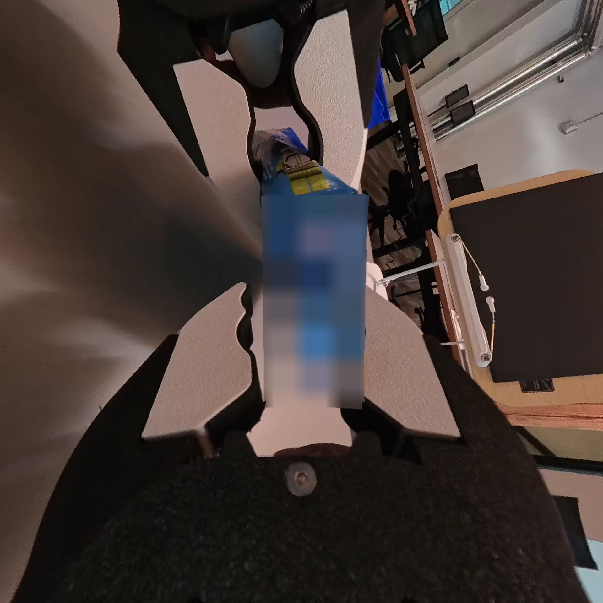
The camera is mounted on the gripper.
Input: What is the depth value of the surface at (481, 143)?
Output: 407.7 cm.
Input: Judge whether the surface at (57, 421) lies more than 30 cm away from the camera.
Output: No.
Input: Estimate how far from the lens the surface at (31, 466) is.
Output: 13.4 cm.
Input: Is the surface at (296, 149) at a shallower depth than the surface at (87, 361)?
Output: Yes.
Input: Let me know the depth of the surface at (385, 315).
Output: 10.2 cm.
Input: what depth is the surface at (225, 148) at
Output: 11.7 cm.
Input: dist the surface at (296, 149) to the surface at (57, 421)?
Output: 20.0 cm.
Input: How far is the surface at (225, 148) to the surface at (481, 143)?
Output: 551.4 cm.
